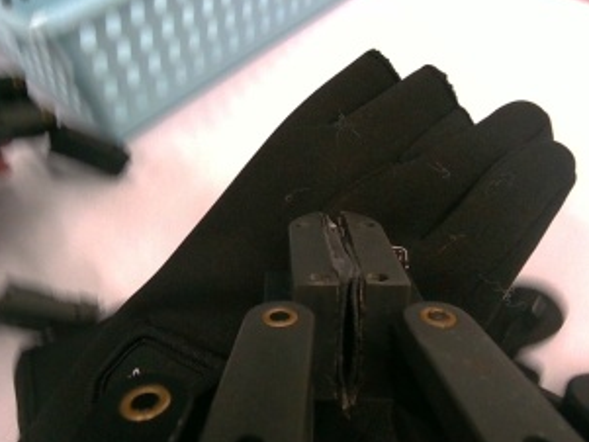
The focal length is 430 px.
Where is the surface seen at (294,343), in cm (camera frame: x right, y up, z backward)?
(0.0, -1.9, -6.5)

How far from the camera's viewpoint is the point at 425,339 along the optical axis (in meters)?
0.07

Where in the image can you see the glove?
(370, 175)

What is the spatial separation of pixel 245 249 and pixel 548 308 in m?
0.14

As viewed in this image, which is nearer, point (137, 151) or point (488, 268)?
point (488, 268)

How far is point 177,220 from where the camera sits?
22.8 centimetres

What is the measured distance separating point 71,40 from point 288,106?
0.13 m

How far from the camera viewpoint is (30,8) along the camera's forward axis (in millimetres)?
359

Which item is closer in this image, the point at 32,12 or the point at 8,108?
the point at 8,108

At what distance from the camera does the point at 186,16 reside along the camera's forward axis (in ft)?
0.82

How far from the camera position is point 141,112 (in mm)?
260

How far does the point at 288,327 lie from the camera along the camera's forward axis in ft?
0.23

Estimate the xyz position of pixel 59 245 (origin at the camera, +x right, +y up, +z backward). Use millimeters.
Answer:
(-124, -13, -223)

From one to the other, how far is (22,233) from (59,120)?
6.5 cm

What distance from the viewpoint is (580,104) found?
0.26m

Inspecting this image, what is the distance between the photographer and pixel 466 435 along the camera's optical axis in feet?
0.17

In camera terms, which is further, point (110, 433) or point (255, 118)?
point (255, 118)

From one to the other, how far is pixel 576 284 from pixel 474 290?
9.8cm
